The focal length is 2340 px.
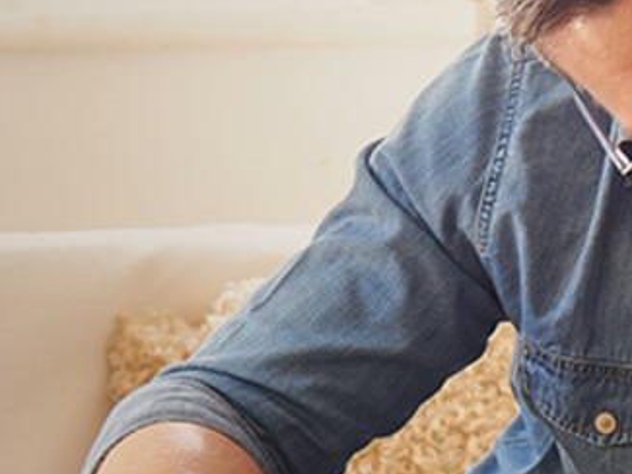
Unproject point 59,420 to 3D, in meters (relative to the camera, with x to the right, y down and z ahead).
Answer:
(-0.19, 0.14, 1.75)

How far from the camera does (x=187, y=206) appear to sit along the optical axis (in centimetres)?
280

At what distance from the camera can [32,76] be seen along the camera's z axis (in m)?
2.86

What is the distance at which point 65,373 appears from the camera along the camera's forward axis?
5.77 ft

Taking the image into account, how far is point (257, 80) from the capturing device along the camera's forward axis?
273 cm

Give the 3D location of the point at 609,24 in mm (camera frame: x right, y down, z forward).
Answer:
(153, -111, 1233)

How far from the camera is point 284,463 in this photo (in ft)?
4.70

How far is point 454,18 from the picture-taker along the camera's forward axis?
2.56 metres

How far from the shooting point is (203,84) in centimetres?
276

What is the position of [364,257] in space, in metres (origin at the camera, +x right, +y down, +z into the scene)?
(0.03, 0.01, 1.49)

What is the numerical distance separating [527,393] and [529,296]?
0.06m

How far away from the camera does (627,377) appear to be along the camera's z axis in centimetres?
141

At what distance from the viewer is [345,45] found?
2.65 meters
